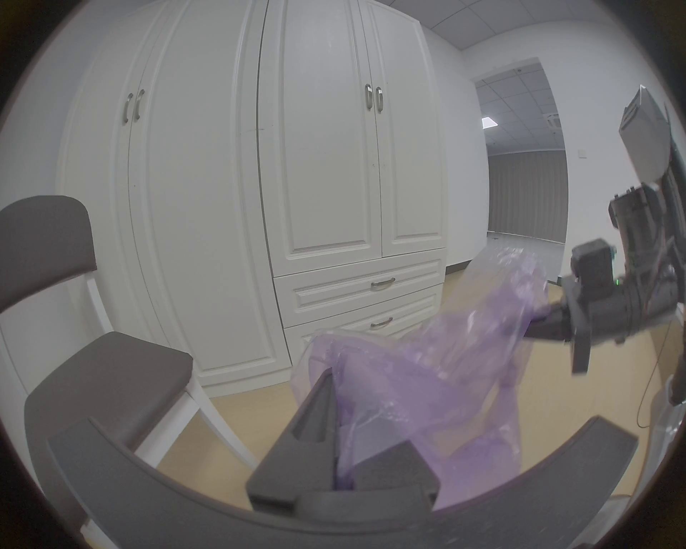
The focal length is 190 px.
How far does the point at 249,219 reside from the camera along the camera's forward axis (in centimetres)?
47.5

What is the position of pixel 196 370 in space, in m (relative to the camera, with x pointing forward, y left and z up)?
(0.504, 0.520, -0.338)

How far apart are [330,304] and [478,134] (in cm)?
259.1

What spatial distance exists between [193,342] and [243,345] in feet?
0.553

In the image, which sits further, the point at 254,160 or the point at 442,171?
the point at 442,171

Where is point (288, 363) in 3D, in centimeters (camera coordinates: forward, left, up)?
(64.6, 20.6, -33.2)

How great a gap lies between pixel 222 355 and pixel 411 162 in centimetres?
99.9

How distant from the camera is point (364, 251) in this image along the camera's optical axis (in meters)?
0.653

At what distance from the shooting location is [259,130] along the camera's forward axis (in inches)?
16.25

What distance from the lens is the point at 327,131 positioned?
0.487m

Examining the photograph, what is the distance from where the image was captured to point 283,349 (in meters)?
0.624

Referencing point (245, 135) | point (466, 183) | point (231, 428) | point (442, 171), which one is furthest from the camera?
point (466, 183)

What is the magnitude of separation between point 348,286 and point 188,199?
573 millimetres

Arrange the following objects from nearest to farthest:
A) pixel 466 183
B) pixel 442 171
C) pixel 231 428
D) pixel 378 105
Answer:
pixel 231 428 < pixel 378 105 < pixel 442 171 < pixel 466 183

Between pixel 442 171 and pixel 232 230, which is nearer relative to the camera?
pixel 232 230

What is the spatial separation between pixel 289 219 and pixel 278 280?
185 mm

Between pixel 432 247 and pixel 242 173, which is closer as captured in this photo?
pixel 242 173

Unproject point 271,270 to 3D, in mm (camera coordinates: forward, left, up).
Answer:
(541, 217, 17)

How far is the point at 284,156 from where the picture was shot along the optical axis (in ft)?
1.521

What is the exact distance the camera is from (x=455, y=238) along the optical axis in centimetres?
168.0

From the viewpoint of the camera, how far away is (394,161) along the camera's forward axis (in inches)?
23.86

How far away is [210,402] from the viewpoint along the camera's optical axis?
241 millimetres

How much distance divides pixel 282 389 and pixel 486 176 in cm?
280.9
